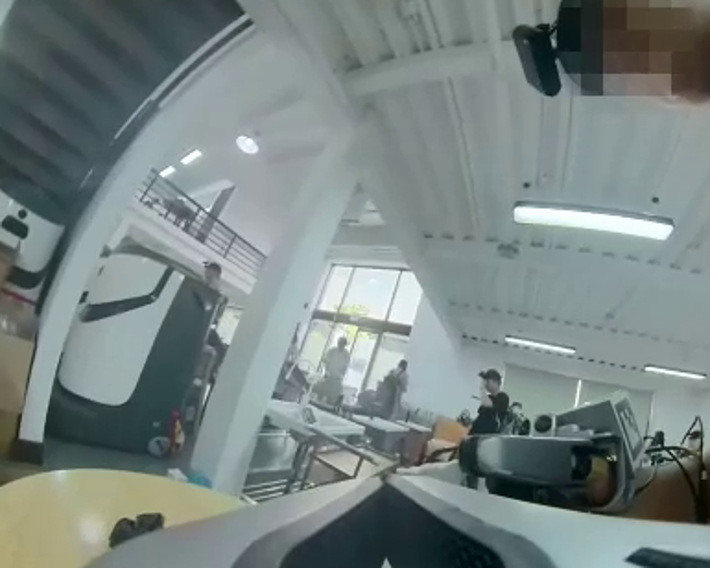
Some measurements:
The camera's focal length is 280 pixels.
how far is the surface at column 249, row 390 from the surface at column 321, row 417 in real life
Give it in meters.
That's roughly 0.69 m.
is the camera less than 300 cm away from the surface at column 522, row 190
Yes.
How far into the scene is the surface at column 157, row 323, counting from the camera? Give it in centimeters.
It's roughly 130 cm from the lens.
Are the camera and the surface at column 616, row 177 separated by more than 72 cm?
Yes.
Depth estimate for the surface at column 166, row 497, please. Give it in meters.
0.39 m, roughly.
